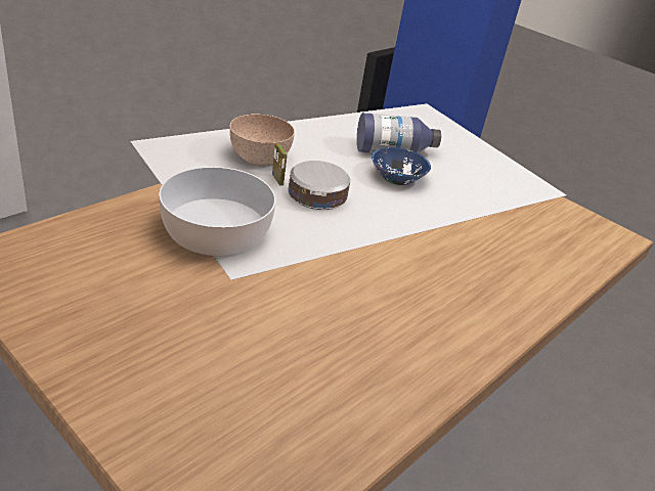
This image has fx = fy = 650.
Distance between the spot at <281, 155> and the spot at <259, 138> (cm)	12.6 cm
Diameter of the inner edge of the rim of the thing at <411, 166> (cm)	8.5 cm
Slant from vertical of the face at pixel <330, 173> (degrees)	90°
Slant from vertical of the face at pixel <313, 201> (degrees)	1°
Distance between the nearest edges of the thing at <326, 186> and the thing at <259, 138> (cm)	4.0 cm
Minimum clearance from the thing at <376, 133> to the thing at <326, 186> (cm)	10.4 cm
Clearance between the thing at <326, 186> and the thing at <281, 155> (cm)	0.9 cm
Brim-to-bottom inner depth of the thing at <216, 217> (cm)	4.4 cm
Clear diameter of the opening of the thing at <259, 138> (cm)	9.4 cm
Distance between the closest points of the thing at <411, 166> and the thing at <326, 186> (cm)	6.0 cm
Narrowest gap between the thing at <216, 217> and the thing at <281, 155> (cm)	7.2 cm
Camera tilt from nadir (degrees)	55°
